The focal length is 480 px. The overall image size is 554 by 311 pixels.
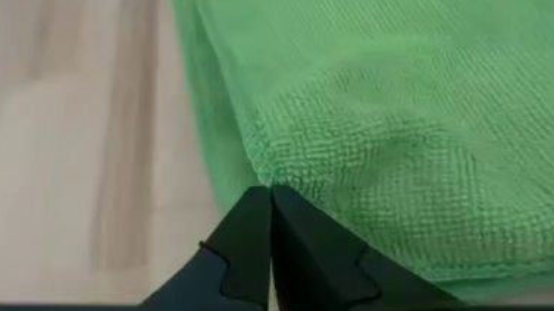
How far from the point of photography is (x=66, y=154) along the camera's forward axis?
0.206m

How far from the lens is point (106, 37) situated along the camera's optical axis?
0.227 m

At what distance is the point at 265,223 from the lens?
0.278 feet

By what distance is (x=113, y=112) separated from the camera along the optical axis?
8.17 inches

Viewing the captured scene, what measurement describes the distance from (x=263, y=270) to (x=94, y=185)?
0.486 ft

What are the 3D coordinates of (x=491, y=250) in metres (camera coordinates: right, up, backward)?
(0.053, -0.024, -0.129)

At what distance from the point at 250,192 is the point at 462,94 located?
0.269ft

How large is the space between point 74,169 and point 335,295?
0.169 m

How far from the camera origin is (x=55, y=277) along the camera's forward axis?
0.605 feet

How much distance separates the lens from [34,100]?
0.225 m

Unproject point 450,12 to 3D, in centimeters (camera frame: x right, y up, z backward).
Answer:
(5.8, 4.9, -16.6)

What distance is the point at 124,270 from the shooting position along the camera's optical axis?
17.7 cm

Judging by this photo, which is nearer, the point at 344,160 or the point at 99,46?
the point at 344,160

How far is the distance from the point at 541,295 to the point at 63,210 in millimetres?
171

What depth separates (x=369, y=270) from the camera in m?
0.069

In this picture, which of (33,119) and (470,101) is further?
(33,119)

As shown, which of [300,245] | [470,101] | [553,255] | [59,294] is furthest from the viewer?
[59,294]

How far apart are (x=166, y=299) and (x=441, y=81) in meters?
0.121

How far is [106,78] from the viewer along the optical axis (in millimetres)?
216

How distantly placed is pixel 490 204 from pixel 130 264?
0.123 meters

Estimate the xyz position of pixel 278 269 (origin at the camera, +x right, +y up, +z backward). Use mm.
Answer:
(0, -22, -93)

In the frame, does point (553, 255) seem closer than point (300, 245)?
No

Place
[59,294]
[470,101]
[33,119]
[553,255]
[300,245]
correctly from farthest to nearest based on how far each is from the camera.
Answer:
[33,119] → [59,294] → [470,101] → [553,255] → [300,245]
